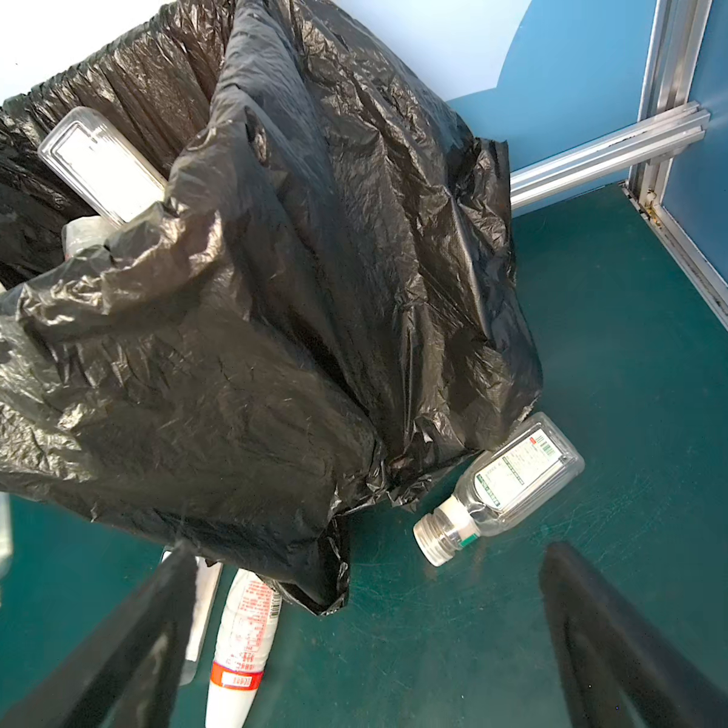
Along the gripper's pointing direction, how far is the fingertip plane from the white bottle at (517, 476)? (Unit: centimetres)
20.6 cm.

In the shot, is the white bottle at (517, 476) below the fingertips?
No.

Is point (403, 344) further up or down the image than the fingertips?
Up.

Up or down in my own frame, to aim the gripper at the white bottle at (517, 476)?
Down.

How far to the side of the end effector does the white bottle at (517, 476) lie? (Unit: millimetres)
146 mm to the right.

